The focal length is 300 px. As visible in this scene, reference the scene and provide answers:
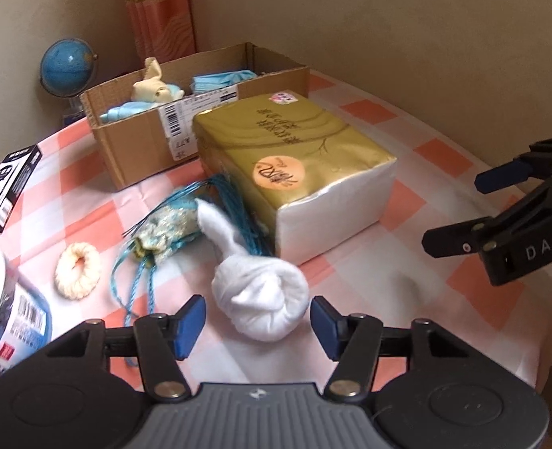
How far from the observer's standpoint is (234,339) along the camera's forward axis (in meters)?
0.162

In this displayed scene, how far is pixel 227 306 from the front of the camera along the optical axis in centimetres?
13.8

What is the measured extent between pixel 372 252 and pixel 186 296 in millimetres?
131

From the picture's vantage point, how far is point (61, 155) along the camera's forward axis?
1.015 ft

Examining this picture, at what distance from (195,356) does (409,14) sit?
0.416m

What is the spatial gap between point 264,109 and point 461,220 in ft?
0.622

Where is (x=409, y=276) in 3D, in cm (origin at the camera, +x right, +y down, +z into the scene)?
(9.2, 3.5, 18.8)

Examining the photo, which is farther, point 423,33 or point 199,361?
point 423,33

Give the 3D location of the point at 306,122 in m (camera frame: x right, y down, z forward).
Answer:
(0.023, -0.073, 0.205)

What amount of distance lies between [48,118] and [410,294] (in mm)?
1312

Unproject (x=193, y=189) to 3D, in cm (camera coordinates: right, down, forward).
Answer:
(-6.1, -2.6, 21.3)

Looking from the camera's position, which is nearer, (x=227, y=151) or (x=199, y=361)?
(x=199, y=361)

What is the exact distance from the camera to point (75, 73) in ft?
2.375

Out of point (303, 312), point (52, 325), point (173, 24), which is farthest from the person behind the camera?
point (173, 24)

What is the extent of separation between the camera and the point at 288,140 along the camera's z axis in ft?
0.620

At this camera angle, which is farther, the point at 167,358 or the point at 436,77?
the point at 436,77

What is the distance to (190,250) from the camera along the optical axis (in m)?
0.205

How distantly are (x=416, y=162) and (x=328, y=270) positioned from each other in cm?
16.4

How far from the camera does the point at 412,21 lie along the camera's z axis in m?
0.277

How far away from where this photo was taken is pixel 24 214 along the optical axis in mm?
241

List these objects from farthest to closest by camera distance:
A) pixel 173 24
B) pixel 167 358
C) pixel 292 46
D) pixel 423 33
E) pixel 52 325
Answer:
pixel 173 24 → pixel 292 46 → pixel 423 33 → pixel 52 325 → pixel 167 358

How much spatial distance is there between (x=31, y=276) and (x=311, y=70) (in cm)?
48.6

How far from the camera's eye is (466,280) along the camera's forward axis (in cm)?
18.2
